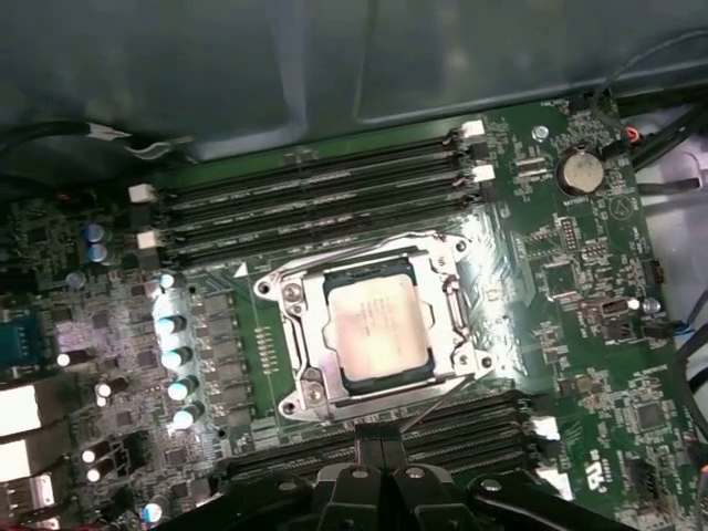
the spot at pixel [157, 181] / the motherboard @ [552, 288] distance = 0.193 m
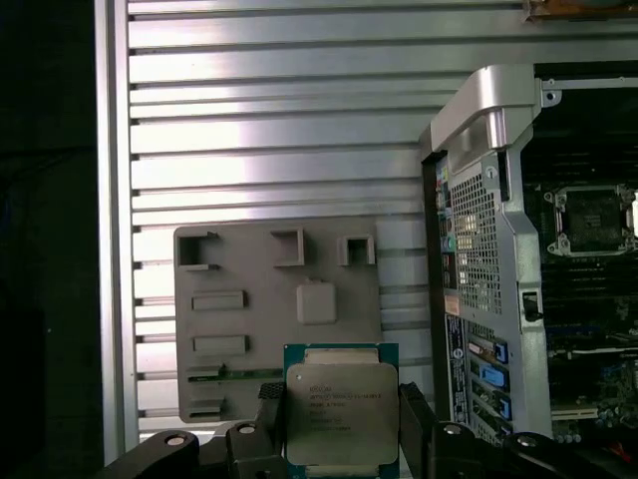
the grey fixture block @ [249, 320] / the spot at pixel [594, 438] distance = 0.378 m
